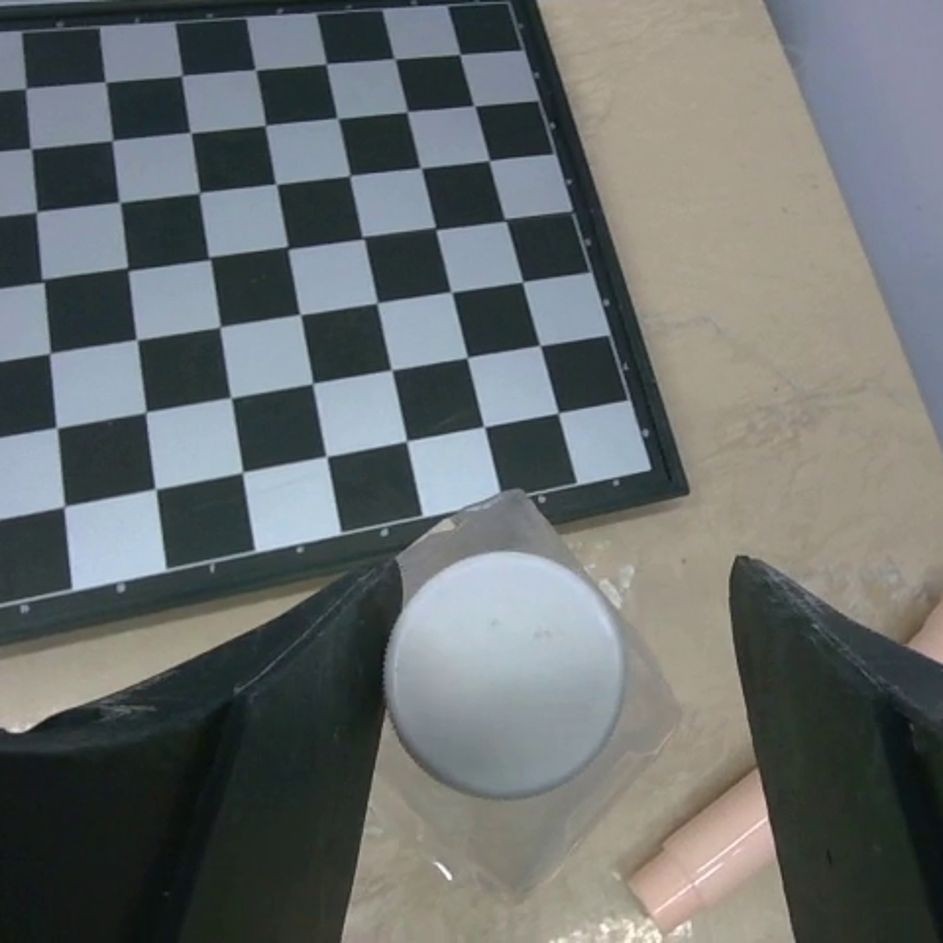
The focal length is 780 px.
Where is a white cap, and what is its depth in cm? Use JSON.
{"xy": [503, 672], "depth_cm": 12.2}
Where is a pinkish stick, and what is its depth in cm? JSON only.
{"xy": [721, 845], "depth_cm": 30.9}
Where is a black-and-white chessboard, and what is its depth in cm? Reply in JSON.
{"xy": [262, 256], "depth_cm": 36.1}
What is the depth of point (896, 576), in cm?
38.7
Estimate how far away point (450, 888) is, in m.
0.313
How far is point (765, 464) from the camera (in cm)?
39.4
